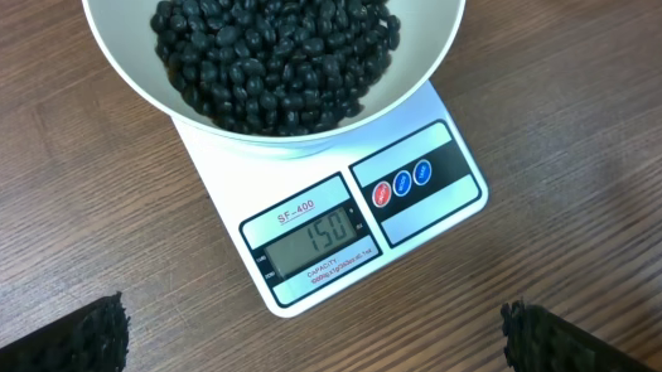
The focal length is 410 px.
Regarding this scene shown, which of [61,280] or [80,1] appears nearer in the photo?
[61,280]

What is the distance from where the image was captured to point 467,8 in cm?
29.5

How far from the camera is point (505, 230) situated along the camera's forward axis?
0.270 m

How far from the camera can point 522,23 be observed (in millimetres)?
296

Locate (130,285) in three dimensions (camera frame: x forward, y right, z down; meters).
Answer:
(0.246, -0.121, 0.060)

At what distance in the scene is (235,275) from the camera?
0.252 metres

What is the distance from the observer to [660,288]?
0.272 metres

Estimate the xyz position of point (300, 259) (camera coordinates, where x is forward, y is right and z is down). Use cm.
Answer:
(23.9, -1.8, 4.2)

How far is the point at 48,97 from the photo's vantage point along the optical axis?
0.261 m

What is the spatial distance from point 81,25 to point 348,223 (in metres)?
0.223

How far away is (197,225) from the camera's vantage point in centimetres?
25.5

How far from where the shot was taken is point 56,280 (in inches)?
9.58

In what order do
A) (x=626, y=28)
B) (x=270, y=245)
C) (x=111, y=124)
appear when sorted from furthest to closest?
(x=626, y=28) → (x=111, y=124) → (x=270, y=245)

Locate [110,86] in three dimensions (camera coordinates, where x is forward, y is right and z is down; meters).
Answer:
(0.265, -0.145, -0.066)

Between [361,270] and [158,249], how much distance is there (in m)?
0.125

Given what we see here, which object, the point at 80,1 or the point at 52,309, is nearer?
the point at 52,309

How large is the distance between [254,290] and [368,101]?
133 mm

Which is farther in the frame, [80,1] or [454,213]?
[80,1]

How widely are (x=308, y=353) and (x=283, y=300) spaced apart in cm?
4.0

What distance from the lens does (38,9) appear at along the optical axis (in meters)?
0.270

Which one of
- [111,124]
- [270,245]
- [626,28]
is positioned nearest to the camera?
[270,245]

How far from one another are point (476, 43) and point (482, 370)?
21.9 cm

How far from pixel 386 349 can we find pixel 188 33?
0.710 ft
